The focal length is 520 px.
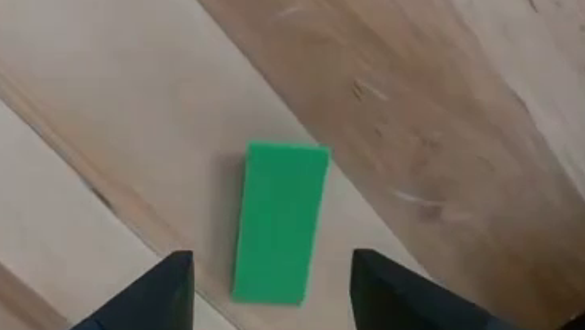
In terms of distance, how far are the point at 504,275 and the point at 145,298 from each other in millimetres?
113

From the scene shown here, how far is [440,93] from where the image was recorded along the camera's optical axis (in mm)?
133

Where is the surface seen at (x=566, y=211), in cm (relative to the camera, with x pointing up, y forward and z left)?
(-1.3, 14.9, -7.3)

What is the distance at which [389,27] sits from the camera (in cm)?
12.6

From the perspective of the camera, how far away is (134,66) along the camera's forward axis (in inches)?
4.77

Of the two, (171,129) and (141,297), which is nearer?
(141,297)

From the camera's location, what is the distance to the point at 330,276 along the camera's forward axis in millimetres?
148

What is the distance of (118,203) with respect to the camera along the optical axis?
0.436ft

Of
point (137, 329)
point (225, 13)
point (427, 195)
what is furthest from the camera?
point (427, 195)

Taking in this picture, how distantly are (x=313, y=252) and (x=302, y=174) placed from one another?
27 millimetres

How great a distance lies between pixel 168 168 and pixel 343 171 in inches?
1.79

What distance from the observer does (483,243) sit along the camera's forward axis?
150 millimetres

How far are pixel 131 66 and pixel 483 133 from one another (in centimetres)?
8.9

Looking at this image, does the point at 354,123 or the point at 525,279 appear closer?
the point at 354,123

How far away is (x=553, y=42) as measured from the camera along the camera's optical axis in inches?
5.18

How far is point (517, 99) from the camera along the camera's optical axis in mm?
136

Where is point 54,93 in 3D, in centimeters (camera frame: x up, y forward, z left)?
(1.8, 12.1, 5.8)

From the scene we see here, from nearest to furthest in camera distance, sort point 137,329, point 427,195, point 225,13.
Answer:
point 137,329, point 225,13, point 427,195

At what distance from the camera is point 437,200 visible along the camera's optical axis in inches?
5.64

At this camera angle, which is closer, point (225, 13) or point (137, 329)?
point (137, 329)

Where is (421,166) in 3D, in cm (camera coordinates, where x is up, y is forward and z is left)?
(-0.1, 13.9, -3.3)

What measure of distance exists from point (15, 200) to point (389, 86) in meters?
0.101
